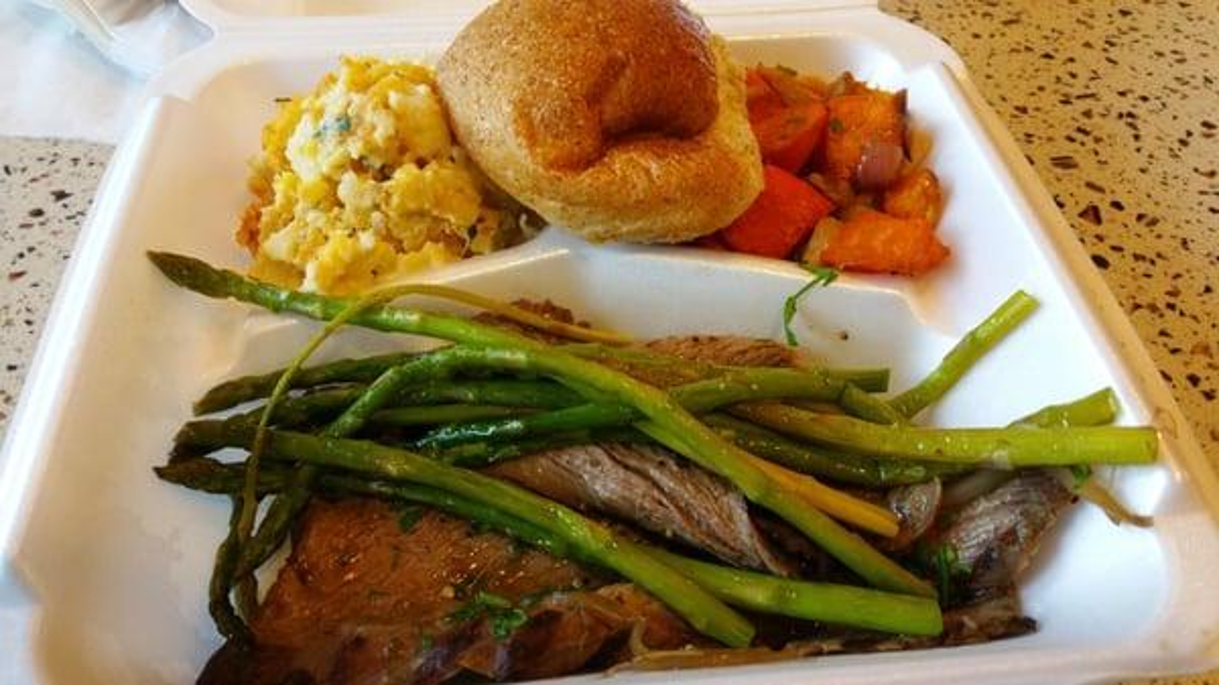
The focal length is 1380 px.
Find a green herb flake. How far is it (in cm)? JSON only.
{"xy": [795, 299], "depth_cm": 32.7}
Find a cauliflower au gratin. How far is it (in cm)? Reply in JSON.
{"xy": [366, 185], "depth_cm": 32.1}
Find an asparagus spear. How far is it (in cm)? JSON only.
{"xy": [695, 570], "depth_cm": 27.6}
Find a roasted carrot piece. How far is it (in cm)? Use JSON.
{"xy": [884, 244], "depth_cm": 33.1}
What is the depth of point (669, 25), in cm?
31.9
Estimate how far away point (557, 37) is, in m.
0.311
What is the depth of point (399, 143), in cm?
32.2
